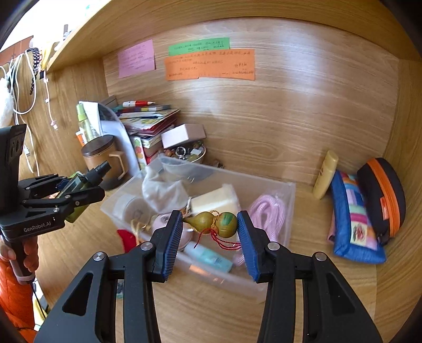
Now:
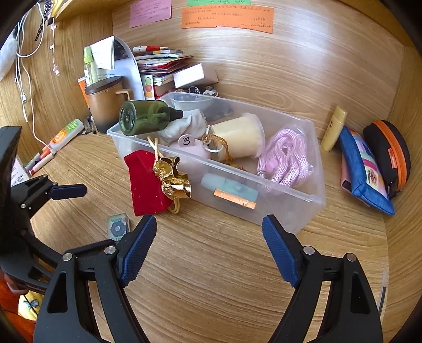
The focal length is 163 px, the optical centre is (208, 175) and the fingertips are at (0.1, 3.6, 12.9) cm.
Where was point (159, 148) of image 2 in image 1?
[140, 234]
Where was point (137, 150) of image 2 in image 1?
[125, 230]
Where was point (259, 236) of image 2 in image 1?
[230, 300]
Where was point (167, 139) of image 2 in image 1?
[151, 215]
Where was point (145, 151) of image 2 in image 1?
[131, 233]
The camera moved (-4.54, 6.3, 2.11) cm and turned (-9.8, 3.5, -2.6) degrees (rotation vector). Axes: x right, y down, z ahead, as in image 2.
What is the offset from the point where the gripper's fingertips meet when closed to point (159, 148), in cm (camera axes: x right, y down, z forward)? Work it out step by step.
Same point in image 1: (140, 234)
Lens distortion: too large to triangulate
Depth by eye: about 15.3 cm
Right of the camera = (x - centre x) * depth / focal length = (159 - 208) * 15.3 / 163 = -4.6 cm
Down from the camera = (y - centre y) * depth / focal length = (148 - 175) * 15.3 / 163 = -2.5 cm
From the fingertips = (right, down, depth) - fingertips = (-4.6, -2.5, 15.3) - (0.1, 3.6, 12.9) = (-4.7, -6.1, 2.4) cm
Between the fingers? no
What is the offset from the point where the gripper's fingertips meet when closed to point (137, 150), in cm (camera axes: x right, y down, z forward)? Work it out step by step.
Same point in image 1: (125, 230)
Lens distortion: too large to triangulate
Depth by eye: about 17.1 cm
Right of the camera: about -8.0 cm
Down from the camera: about -2.8 cm
From the fingertips = (right, down, depth) - fingertips = (-8.0, -2.8, 17.1) - (0.1, 3.6, 12.9) = (-8.1, -6.4, 4.2) cm
Between the fingers? no
